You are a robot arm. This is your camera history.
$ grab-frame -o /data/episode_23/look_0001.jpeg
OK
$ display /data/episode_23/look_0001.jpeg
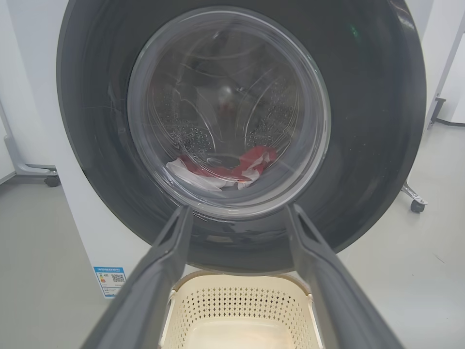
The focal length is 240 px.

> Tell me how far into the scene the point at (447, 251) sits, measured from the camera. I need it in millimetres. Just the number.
853
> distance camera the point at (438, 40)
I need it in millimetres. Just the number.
305
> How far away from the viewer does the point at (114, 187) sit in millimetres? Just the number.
363
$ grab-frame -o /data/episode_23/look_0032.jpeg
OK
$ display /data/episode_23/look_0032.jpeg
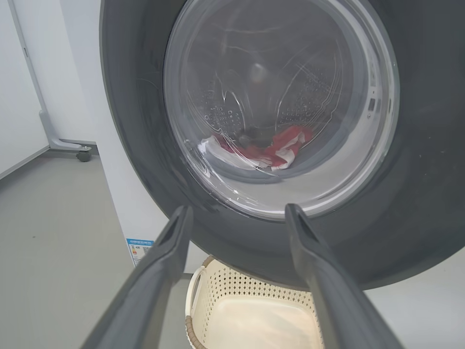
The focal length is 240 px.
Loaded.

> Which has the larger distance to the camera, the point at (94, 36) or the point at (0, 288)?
point at (0, 288)
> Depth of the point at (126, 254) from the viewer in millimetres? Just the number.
538
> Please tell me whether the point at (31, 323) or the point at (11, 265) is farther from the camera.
point at (11, 265)
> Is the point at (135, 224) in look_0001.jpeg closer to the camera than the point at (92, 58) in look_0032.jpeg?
No.
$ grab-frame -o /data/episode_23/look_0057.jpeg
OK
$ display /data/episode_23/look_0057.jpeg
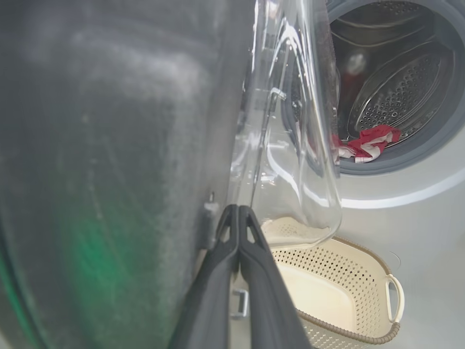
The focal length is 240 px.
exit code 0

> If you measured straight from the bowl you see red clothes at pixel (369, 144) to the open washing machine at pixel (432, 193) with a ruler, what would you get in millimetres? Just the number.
145
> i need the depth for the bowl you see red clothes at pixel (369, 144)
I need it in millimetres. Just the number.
454
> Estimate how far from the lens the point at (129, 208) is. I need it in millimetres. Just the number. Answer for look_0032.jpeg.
464
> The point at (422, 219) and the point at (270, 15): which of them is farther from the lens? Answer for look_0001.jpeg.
point at (422, 219)
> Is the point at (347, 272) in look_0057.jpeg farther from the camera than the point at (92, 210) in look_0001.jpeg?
Yes.
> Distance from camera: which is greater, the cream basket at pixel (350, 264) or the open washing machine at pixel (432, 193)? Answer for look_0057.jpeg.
cream basket
